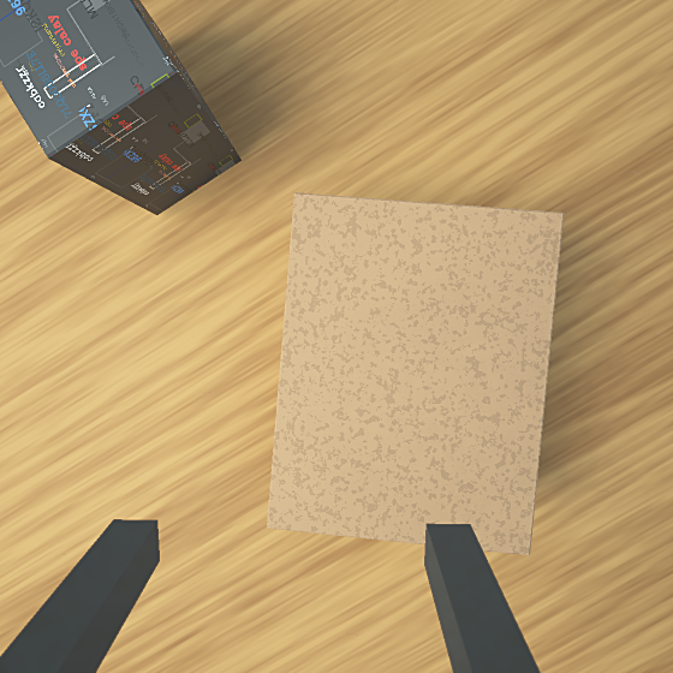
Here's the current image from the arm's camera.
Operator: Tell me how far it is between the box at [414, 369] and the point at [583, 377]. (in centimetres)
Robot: 11 centimetres
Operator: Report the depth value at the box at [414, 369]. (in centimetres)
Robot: 21 centimetres
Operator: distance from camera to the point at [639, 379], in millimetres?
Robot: 261 millimetres
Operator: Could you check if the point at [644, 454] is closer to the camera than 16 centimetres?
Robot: No
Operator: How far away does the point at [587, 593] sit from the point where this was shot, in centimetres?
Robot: 26 centimetres
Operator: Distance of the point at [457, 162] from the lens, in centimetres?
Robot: 26 centimetres
